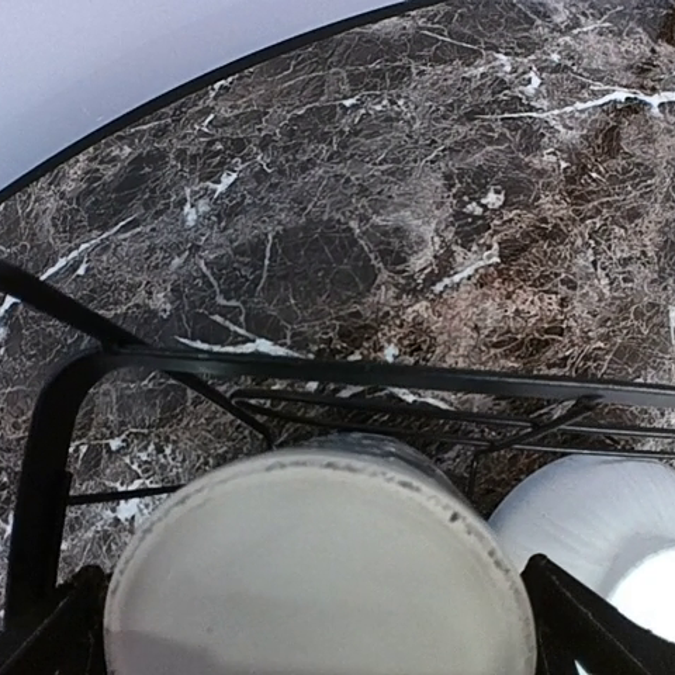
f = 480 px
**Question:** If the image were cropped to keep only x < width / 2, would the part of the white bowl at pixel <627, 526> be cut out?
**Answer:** yes

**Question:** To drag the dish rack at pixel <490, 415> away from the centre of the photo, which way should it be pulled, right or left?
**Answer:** right

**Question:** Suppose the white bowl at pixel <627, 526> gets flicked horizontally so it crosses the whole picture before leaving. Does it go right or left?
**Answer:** left

